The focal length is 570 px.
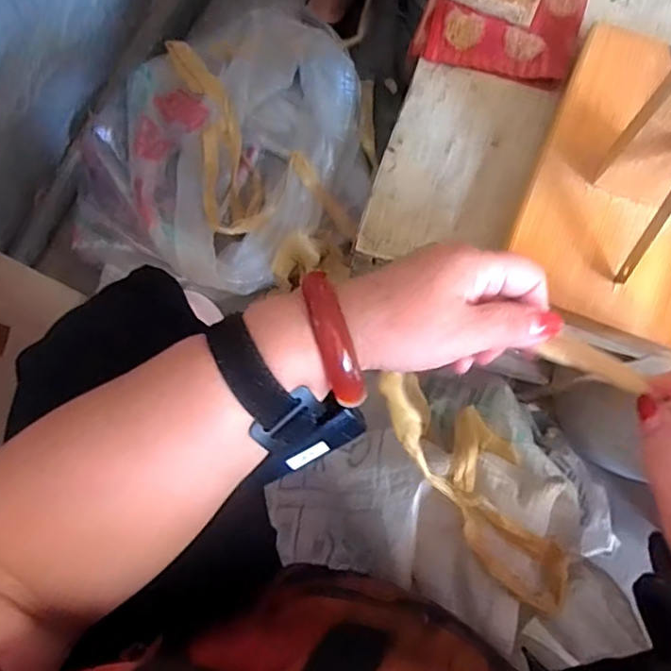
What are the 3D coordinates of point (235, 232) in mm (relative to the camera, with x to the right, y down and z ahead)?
(-141, -145, 796)

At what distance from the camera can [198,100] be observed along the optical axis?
34.32 inches

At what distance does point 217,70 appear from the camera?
88.3cm

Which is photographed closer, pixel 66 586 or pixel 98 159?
pixel 66 586

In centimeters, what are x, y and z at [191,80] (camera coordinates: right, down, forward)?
(-22.6, -39.9, 87.4)

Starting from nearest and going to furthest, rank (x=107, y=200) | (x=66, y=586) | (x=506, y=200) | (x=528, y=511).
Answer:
(x=66, y=586) → (x=506, y=200) → (x=528, y=511) → (x=107, y=200)

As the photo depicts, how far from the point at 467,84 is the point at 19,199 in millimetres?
711

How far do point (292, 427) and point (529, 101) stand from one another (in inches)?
11.63

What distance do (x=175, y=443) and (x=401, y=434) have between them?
0.248 metres

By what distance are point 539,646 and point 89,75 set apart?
96.3cm

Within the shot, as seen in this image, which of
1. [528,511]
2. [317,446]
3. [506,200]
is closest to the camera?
[317,446]

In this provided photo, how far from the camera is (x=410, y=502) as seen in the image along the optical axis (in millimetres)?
529

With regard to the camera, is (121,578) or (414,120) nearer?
(121,578)

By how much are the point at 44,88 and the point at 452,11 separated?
2.128ft

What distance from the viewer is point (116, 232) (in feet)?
2.703

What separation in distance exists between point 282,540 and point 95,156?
60.2 cm

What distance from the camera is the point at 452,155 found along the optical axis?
0.398 metres

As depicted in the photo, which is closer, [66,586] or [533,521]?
[66,586]

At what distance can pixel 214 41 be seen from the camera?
2.928 ft

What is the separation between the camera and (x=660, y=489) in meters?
0.258

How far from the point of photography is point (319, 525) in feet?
1.985

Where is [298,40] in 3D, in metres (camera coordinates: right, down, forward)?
(-0.057, -0.455, 0.856)

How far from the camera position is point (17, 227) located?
33.66 inches
